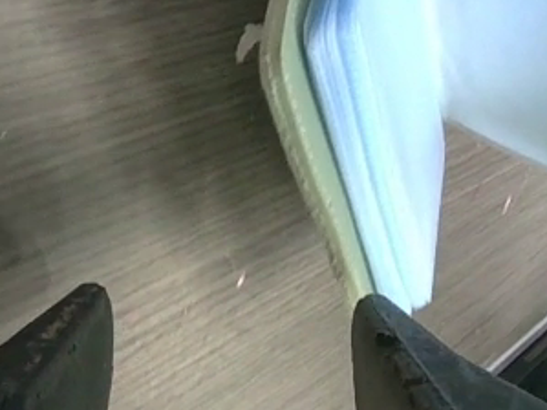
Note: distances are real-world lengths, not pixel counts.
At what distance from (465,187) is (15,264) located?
0.182m

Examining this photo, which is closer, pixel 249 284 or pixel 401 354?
pixel 401 354

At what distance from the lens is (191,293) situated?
0.187 metres

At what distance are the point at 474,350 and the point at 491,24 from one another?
21.9cm

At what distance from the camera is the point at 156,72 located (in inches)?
5.95

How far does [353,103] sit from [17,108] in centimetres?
6.0

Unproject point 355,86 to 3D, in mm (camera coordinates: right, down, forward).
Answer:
(15, -22, 146)

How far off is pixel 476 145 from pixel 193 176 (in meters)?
0.137

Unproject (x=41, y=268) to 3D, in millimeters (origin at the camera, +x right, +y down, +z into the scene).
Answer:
(-44, 12, 148)

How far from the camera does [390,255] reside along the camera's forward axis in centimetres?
17.0

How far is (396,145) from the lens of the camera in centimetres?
16.8

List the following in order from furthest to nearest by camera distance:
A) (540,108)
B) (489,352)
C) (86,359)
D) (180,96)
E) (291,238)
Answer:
(489,352)
(291,238)
(540,108)
(180,96)
(86,359)

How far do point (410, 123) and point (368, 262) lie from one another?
34 mm

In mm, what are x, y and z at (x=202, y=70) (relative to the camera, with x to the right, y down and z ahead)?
(-15, -27, 161)

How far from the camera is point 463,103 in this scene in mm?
202

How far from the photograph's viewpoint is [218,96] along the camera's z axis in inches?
6.60

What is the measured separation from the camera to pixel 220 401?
0.706 feet

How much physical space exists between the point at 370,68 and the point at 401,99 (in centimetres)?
2.2

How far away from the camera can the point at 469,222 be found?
298mm

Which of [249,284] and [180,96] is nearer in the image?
[180,96]

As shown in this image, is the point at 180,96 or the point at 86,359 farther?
the point at 180,96

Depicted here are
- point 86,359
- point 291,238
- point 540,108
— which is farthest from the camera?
point 291,238

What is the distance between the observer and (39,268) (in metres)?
0.148
